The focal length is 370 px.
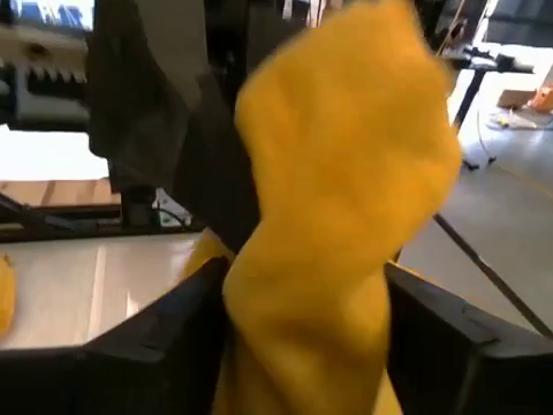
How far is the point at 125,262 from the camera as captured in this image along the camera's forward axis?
580mm

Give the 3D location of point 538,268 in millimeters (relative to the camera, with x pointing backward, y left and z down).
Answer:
(-2291, -1572, 363)

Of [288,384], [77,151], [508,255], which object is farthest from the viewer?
[508,255]

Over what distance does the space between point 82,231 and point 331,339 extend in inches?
24.47

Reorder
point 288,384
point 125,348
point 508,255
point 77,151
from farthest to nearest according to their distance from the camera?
1. point 508,255
2. point 77,151
3. point 288,384
4. point 125,348

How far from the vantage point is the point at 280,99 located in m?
0.075

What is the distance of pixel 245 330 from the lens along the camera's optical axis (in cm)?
7.9

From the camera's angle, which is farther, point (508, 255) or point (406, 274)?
point (508, 255)

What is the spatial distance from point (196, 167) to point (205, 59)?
0.033 m

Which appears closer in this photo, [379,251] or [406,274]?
[379,251]

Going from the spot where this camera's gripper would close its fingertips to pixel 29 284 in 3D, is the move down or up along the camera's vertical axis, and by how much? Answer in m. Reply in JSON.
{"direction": "down", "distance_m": 0.090}

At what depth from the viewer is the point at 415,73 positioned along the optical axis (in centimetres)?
6.8

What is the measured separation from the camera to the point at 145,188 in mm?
598

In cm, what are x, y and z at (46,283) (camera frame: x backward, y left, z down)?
(-52.3, 33.0, 10.8)

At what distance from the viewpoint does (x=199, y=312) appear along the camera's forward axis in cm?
7.3

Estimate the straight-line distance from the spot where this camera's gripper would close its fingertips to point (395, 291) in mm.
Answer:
31

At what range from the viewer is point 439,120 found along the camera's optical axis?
0.232 feet

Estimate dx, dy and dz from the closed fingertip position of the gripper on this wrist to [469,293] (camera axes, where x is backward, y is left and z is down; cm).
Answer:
(-191.9, -102.1, 43.9)

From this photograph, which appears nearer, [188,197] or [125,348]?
[125,348]

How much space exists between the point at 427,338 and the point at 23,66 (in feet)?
0.455

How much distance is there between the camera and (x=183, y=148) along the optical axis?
9.0 centimetres

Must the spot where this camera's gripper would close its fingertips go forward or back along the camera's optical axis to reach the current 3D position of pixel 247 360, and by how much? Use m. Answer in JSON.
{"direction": "back", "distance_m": 0.023}

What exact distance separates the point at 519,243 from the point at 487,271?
0.456 metres

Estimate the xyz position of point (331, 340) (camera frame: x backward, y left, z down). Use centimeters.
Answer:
(-7.7, -1.1, 2.7)

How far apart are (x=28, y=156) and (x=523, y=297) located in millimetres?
2331

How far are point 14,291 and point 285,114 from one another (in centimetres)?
52.6

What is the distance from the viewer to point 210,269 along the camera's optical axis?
9.4 cm
